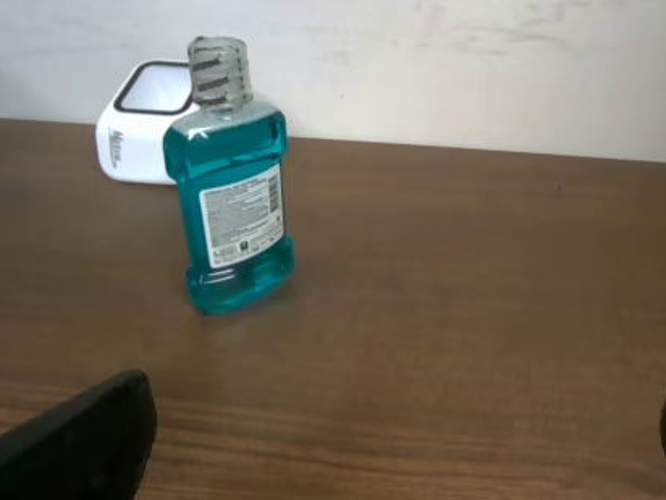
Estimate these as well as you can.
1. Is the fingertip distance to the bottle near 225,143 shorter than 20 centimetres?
no
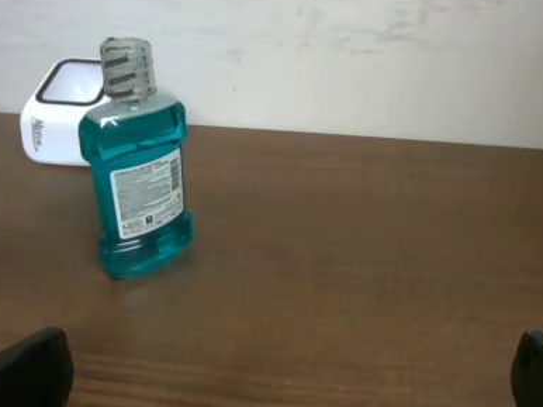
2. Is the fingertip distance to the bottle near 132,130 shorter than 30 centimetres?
yes
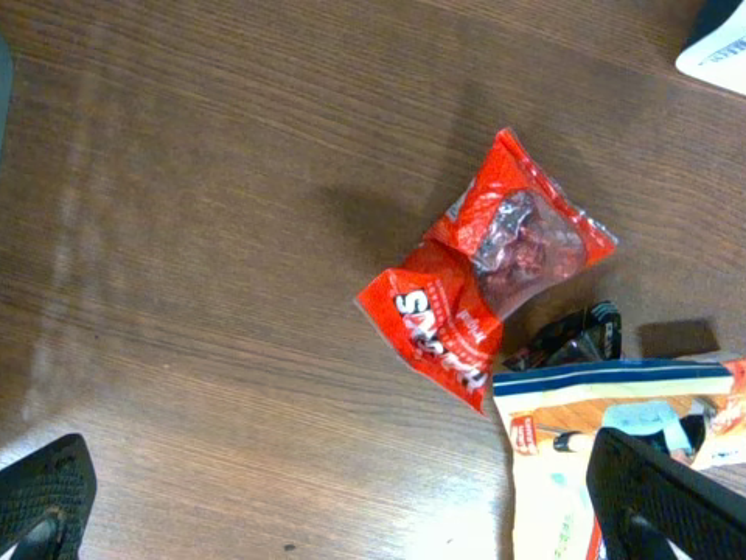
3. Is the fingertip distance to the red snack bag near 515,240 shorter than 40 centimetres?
yes
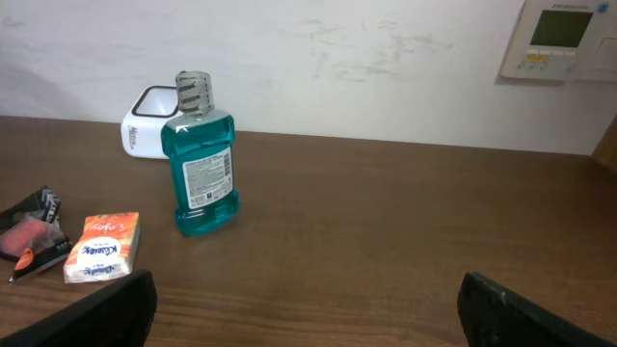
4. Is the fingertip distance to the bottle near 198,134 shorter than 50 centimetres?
yes
